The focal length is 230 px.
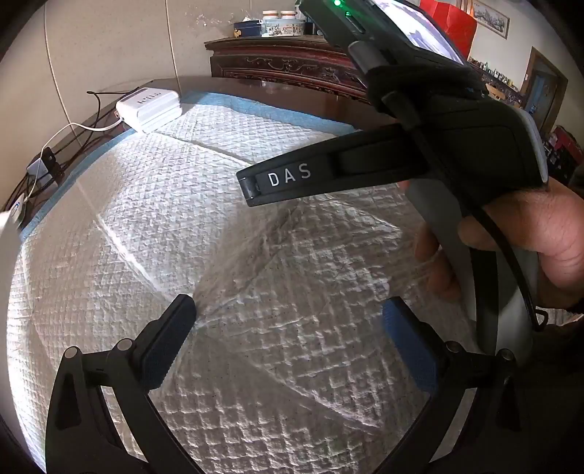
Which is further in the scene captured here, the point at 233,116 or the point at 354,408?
the point at 233,116

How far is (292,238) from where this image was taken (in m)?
0.13

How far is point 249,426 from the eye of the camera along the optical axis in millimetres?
74

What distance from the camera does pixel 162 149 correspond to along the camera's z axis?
0.20 metres

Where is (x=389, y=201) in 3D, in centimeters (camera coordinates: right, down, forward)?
(7.5, -2.8, 15.5)

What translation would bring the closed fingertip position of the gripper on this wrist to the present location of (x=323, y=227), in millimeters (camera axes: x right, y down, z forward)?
(21, -42, 8)

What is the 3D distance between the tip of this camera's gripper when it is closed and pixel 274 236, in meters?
0.04

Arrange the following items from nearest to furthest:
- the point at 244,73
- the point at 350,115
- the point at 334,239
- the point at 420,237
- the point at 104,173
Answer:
1. the point at 420,237
2. the point at 334,239
3. the point at 104,173
4. the point at 350,115
5. the point at 244,73

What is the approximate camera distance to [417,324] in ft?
0.25

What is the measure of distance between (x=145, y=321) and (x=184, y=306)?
0.116 ft

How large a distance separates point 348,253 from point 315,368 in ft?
0.22

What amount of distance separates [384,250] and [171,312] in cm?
12.1

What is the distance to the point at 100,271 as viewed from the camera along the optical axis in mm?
116

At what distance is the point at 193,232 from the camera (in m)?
0.14

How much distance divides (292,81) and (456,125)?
2.121 feet

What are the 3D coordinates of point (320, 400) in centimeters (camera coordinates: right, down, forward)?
(1.4, 7.3, 8.2)

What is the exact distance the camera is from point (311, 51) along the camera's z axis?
431 mm

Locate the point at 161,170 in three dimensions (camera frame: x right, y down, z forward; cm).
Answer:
(-11.7, -6.3, 17.7)

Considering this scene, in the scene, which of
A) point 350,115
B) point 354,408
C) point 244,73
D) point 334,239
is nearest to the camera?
point 354,408

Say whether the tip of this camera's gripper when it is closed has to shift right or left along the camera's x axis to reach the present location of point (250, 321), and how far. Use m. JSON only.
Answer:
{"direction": "left", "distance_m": 0.019}

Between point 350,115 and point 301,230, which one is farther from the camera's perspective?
point 350,115

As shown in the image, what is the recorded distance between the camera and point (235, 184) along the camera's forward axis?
16.2 cm

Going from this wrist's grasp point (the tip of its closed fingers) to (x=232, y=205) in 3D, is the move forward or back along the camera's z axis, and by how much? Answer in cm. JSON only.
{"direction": "forward", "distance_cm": 1.9}

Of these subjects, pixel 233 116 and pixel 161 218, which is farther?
pixel 233 116

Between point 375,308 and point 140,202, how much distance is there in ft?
0.60

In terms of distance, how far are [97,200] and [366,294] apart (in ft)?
0.79

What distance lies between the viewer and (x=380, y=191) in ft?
0.53
